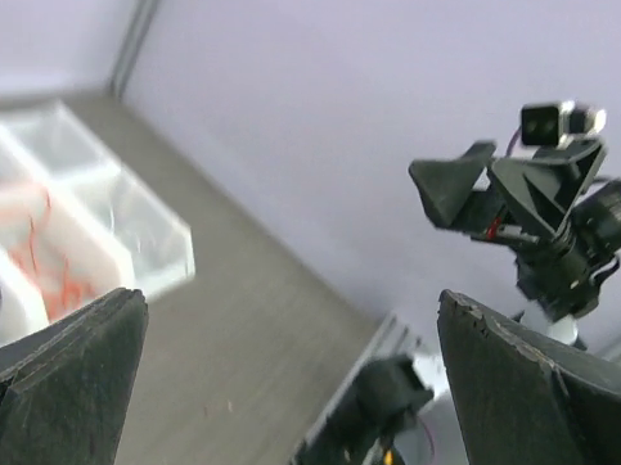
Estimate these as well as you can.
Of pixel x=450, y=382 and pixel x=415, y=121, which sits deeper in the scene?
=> Pixel x=415, y=121
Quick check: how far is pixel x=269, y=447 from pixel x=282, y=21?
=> About 67.3 cm
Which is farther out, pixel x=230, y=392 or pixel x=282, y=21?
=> Pixel x=282, y=21
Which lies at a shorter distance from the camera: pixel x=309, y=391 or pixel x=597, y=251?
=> Pixel x=597, y=251
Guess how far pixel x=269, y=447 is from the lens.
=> About 60.1 cm
